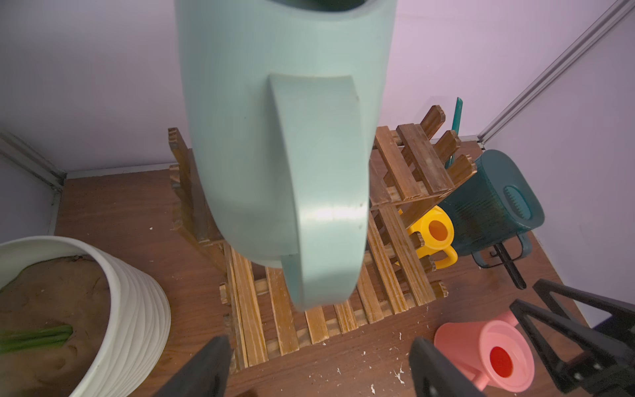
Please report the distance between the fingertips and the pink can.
~42.9 cm.

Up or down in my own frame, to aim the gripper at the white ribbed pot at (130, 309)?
Down.

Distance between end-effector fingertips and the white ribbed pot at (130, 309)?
~30.1 cm.

